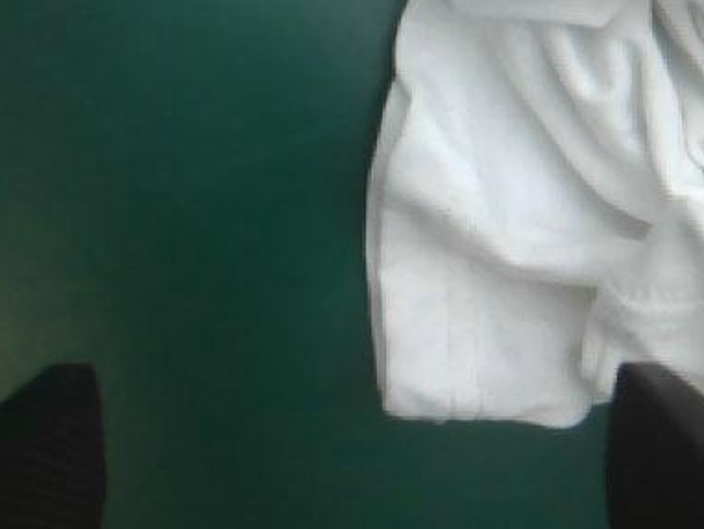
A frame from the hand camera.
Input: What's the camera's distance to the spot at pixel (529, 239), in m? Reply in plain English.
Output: The spot at pixel (529, 239) appears at a camera distance of 0.200 m.
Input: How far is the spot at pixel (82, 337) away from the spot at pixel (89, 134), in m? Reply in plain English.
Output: As the crow flies, the spot at pixel (82, 337) to the spot at pixel (89, 134) is 0.046 m.
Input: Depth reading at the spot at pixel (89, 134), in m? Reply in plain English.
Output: Measured from the camera, the spot at pixel (89, 134) is 0.197 m away.
